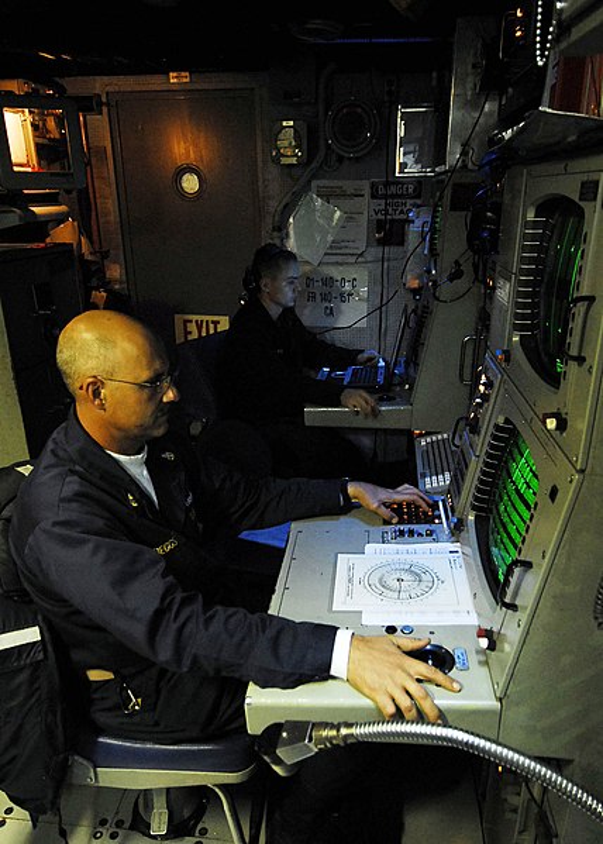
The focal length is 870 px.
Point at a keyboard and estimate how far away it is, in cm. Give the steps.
Position in the image: (358, 376)
Edge pixels: (317, 375), (388, 376)
Apparent span = √((388 − 317)² + (376 − 375)²) = 71 px
Actual span ≈ 23.0 cm
Distance from the camera = focal length × actual span / apparent span = 870 × 23.0 / 71 = 281.8 cm
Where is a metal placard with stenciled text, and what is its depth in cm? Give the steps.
Position in the image: (333, 295)
Edge pixels: (297, 312), (367, 281)
Apparent span = √((367 − 297)² + (312 − 281)²) = 77 px
Actual span ≈ 29.9 cm
Distance from the camera = focal length × actual span / apparent span = 870 × 29.9 / 77 = 337.8 cm
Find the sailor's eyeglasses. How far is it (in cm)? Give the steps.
Position in the image: (148, 385)
Edge pixels: (95, 376), (173, 383)
Apparent span = √((173 − 95)² + (383 − 376)²) = 78 px
Actual span ≈ 14.3 cm
Distance from the camera = focal length × actual span / apparent span = 870 × 14.3 / 78 = 159.5 cm
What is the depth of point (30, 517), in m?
1.452
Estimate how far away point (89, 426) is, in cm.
155.3
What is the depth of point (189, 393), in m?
2.597
